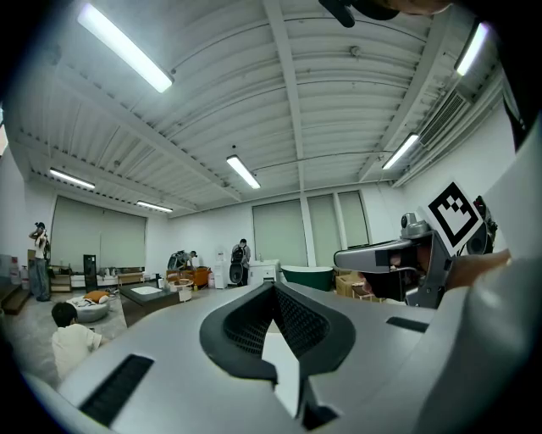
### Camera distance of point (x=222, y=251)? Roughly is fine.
396 cm

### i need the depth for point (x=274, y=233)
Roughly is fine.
385 cm

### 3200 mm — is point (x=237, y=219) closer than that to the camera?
no

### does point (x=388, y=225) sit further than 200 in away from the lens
no

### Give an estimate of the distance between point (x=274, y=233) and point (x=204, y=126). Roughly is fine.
316 cm

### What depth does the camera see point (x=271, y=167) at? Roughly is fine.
254 cm

